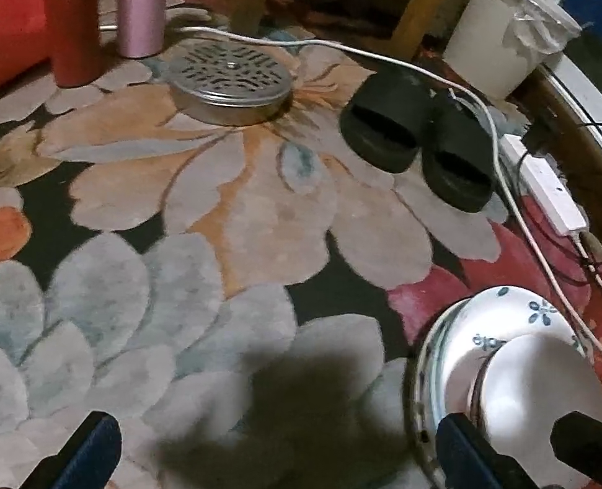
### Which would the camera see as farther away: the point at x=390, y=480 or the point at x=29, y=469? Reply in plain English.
Depth comparison of the point at x=390, y=480 and the point at x=29, y=469: the farther is the point at x=390, y=480.

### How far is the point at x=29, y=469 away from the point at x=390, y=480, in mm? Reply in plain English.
A string stretched from the point at x=29, y=469 to the point at x=390, y=480 would measure 258 mm.

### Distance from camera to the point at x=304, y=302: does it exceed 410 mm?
no

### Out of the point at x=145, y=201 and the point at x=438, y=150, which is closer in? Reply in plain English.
From the camera's viewpoint, the closer of the point at x=145, y=201 and the point at x=438, y=150 is the point at x=145, y=201.

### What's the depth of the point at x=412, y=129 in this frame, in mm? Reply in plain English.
The estimated depth of the point at x=412, y=129 from the camera is 407 mm.

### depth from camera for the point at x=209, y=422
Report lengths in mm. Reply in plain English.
In camera coordinates, the point at x=209, y=422 has a depth of 228 mm.

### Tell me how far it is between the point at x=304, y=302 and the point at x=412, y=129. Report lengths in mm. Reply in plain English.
The segment joining the point at x=304, y=302 and the point at x=412, y=129 has a length of 242 mm.

